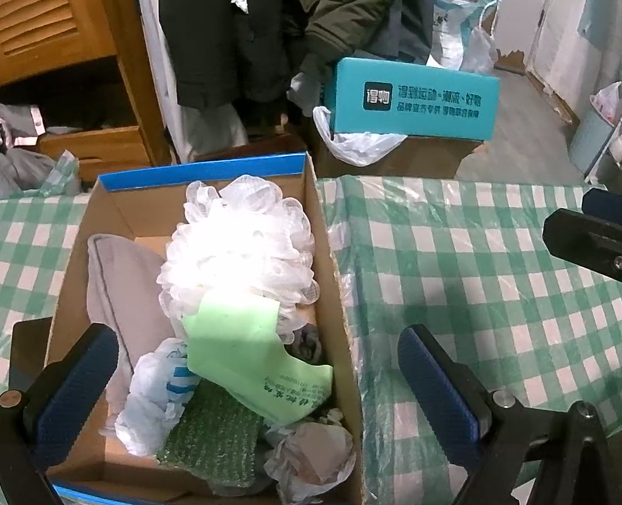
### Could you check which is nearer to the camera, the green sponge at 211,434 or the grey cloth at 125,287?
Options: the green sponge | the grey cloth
the green sponge

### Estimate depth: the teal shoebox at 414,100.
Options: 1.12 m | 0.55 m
0.55 m

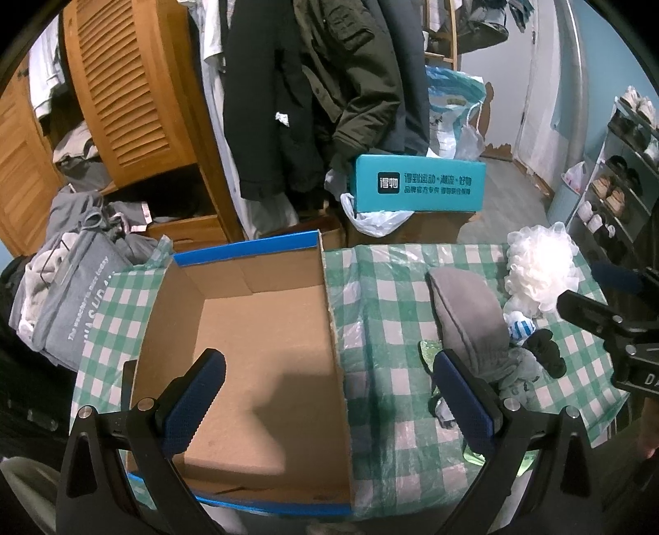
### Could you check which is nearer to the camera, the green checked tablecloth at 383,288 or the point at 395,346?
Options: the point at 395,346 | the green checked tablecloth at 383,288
the point at 395,346

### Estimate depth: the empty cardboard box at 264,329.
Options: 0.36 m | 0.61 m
0.36 m

